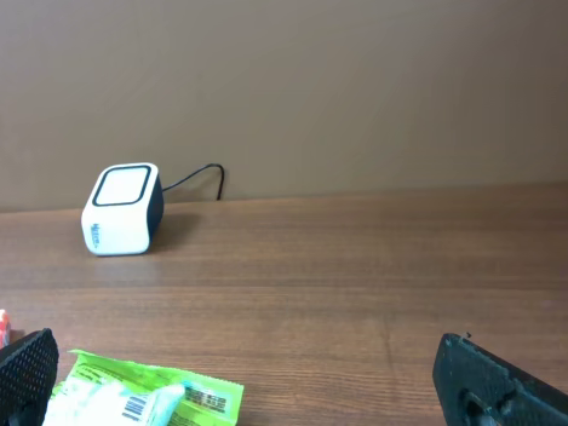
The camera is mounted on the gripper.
Operator: Does reaching the green packet mean moving the hand left or right?
Robot: Left
Operator: Is the white box-shaped scanner on the left or right of the gripper as seen in the photo?
Robot: Left
Operator: Along the approach direction, how far is the white box-shaped scanner past the fingertips? No need to be exact.
Robot: 383 millimetres
Operator: Estimate the vertical offset, in the end effector's frame, from the end-effector axis to the green packet. No need to be exact.
Robot: 163 millimetres down
Operator: How far to go forward till I'm level with the green packet? No need to be exact.
Robot: 113 millimetres
